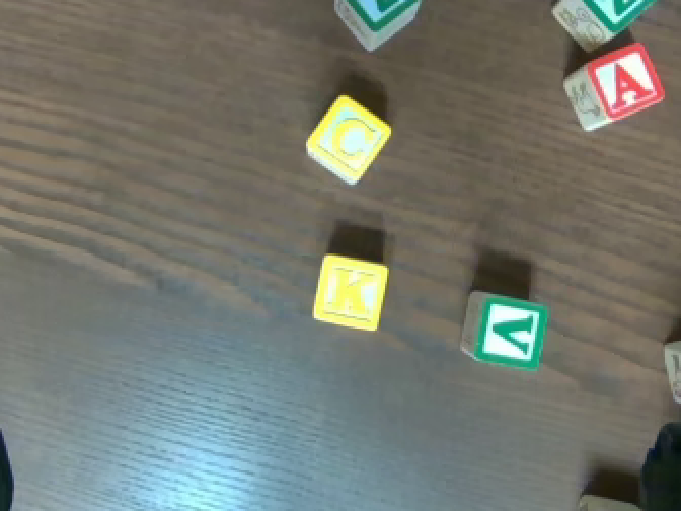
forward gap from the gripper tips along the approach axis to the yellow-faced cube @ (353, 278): 0.191 meters
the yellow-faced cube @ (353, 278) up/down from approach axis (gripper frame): down by 0.081 meters
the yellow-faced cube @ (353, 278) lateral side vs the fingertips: right
